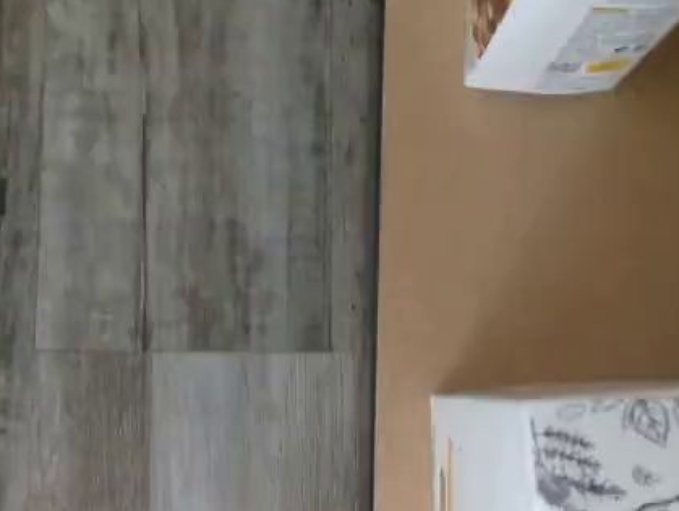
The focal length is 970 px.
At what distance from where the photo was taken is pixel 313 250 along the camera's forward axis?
452 millimetres

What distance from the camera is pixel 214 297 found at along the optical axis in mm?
447

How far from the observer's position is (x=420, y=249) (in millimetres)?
379

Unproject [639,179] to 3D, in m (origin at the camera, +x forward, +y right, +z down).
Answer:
(0.383, 0.116, -0.029)

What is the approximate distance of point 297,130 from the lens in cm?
46.0

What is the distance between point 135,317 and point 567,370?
19.5cm

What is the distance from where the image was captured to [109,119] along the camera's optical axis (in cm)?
45.7

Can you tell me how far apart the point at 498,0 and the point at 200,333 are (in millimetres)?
206

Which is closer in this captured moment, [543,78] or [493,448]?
[493,448]

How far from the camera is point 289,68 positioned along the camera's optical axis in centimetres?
46.4

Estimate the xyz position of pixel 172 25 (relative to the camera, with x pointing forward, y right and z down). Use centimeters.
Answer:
(46.5, -7.9, -10.8)

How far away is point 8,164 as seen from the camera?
452 mm

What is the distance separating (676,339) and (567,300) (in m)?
0.043

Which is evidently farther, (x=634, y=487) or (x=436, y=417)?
(x=436, y=417)

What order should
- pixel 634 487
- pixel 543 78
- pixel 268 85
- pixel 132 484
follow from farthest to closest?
pixel 268 85
pixel 132 484
pixel 543 78
pixel 634 487

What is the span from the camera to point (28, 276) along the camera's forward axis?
44.5 centimetres

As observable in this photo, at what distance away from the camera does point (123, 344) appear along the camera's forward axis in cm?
44.2

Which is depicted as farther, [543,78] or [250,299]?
[250,299]

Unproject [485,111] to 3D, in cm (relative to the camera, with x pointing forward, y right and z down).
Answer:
(38.6, 5.7, -5.6)

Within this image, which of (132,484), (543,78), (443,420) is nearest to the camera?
(443,420)

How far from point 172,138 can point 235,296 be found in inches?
3.12

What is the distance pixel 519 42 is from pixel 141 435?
23.7 cm

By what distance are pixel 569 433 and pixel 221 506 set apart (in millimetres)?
273
